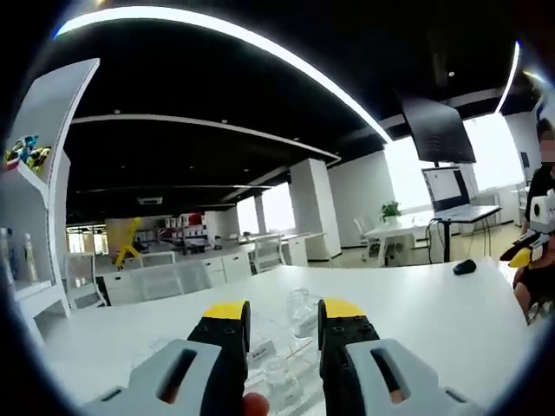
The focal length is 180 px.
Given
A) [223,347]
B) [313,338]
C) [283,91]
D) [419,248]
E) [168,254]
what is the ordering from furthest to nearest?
[419,248], [283,91], [168,254], [313,338], [223,347]

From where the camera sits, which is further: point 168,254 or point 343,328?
point 168,254

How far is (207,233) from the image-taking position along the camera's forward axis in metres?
5.40

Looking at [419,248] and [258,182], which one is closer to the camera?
[419,248]

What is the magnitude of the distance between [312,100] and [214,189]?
403.7cm

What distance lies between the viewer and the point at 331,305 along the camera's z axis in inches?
3.60

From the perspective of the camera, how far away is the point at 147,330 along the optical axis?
36.5cm

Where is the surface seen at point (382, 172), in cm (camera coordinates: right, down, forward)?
(269.8, -105.8, 438.7)

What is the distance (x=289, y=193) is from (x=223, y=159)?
2478mm

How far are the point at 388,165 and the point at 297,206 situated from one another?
107.09 inches

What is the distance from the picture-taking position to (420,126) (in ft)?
1.92

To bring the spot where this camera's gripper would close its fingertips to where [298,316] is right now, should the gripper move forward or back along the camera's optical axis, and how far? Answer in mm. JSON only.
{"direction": "forward", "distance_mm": 146}

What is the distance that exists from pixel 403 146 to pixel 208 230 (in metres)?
6.20

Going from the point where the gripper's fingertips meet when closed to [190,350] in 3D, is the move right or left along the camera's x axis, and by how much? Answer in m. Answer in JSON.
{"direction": "left", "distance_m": 0.037}

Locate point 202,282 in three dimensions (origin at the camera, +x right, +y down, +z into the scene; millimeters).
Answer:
(-456, 401, 908)

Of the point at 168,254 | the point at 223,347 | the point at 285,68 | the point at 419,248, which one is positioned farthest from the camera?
the point at 419,248

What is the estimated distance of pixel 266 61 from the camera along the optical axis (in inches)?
67.35

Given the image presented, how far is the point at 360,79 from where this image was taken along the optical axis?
210.5cm

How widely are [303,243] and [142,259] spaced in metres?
2.56

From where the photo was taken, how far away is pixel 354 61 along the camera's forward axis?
1737mm

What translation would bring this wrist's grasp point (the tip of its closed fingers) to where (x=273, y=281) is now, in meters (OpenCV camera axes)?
(-0.048, 0.312, 0.773)

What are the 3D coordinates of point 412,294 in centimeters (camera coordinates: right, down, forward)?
(38.7, 25.0, 40.9)

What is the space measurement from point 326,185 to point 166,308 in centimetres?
455.3

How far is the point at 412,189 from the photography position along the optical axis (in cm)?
382.9

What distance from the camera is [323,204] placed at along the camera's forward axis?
441.6cm

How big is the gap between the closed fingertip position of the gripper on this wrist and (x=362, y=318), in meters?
0.07

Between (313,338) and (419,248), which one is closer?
(313,338)
